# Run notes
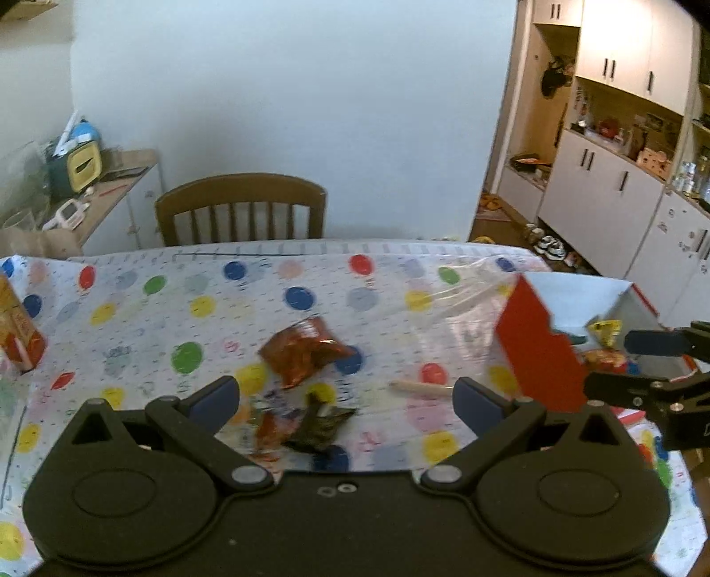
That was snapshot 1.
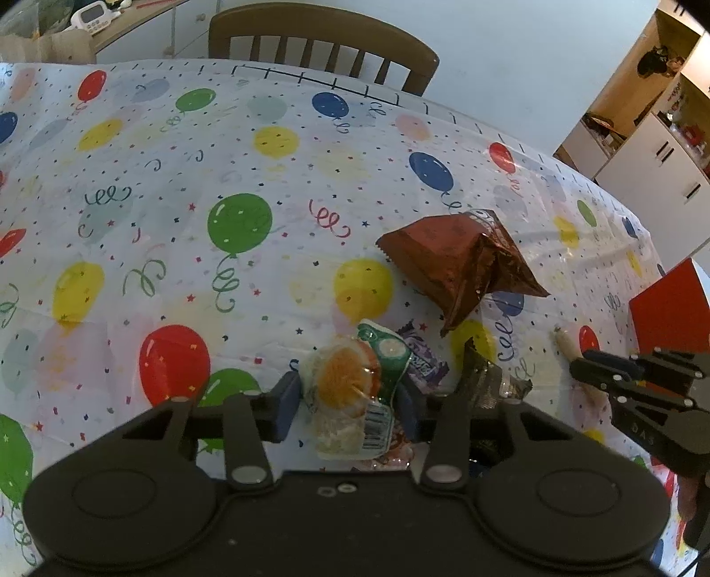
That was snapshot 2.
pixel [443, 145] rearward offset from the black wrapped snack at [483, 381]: 14.5 cm.
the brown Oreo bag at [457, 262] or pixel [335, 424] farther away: The brown Oreo bag at [457, 262].
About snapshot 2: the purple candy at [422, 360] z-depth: 18.2 cm.
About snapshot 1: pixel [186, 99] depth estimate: 85.5 cm.
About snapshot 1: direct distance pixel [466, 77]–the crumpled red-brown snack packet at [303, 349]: 117.3 cm.
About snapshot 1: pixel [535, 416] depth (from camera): 7.9 cm.
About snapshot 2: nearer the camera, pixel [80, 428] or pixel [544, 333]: Pixel [80, 428].
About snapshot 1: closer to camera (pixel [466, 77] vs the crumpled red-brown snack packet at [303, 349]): The crumpled red-brown snack packet at [303, 349].
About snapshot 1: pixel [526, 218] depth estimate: 250.8 cm.
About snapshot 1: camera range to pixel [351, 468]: 29.4 cm.
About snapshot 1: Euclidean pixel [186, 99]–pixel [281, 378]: 103.2 cm.
